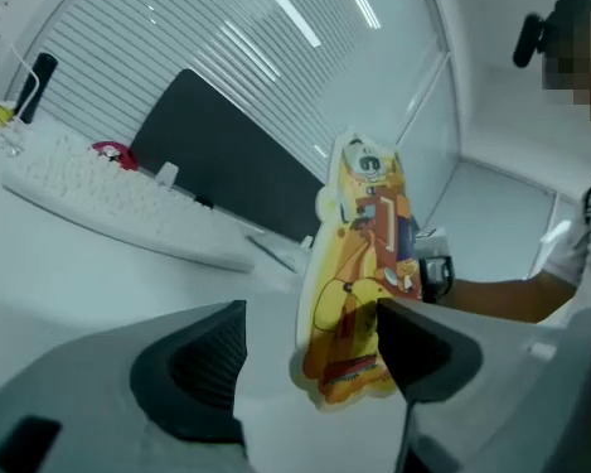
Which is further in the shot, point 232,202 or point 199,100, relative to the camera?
point 232,202

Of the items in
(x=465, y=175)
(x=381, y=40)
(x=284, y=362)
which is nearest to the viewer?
(x=284, y=362)

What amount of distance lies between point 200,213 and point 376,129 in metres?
0.812

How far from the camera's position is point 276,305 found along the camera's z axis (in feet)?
0.992

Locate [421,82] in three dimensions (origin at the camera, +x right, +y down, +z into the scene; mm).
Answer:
(710, -865, 730)

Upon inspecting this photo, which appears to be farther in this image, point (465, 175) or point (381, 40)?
point (465, 175)

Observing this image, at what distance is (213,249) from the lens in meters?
0.284

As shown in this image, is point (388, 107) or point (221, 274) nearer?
point (221, 274)

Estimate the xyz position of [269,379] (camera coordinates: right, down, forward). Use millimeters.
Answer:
(-28, 140, 168)

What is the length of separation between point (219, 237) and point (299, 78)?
526mm

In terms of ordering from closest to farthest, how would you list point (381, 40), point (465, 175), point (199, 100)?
point (199, 100) < point (381, 40) < point (465, 175)

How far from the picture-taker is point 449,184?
164.3 centimetres

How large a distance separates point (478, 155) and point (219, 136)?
8.129 ft

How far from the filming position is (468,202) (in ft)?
4.857

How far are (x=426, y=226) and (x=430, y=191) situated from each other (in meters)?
0.469

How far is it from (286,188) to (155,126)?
39.7 centimetres

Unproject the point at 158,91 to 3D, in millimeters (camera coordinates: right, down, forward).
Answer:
(-336, -325, 322)

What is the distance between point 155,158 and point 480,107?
3124 mm

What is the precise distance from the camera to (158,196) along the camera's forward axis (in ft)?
0.861

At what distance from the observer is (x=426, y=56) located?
642 millimetres

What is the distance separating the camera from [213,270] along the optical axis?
0.918 feet

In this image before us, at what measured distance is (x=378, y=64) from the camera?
0.558 meters

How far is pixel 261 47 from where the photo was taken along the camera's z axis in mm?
369
